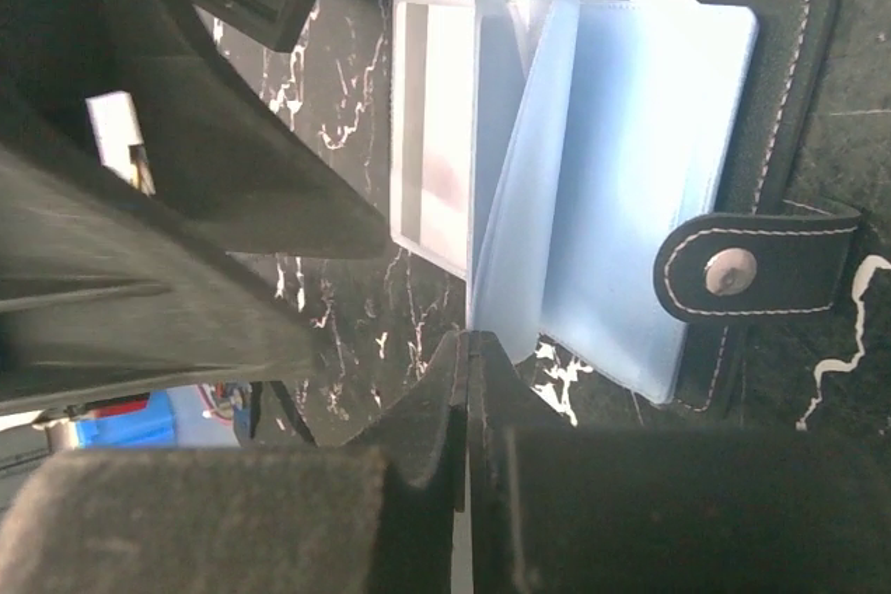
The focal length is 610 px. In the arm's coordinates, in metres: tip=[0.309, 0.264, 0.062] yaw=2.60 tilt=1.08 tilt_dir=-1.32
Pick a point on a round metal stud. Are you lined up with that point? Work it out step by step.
Round metal stud: pixel (731, 271)
Spot straight below the gripper: (591, 310)
Error right in the picture ≈ 0.055 m
Error up in the picture ≈ 0.024 m
Picture right, in the arm's axes = (cos(yaw), sin(yaw)) = (cos(2.60), sin(2.60)) = (-0.857, 0.516)
Picture up, in the arm's axes = (-sin(yaw), cos(yaw)) = (-0.516, -0.857)
Move = error right × picture right + error up × picture up = 0.055 × (-0.857, 0.516) + 0.024 × (-0.516, -0.857) = (-0.060, 0.008) m
New position = tip + move = (0.309, 0.264) + (-0.060, 0.008) = (0.249, 0.272) m
Length of the move = √((-0.060)² + 0.008²) = 0.061 m
Lined up (within 0.02 m)? 0.061 ≥ 0.02, so no
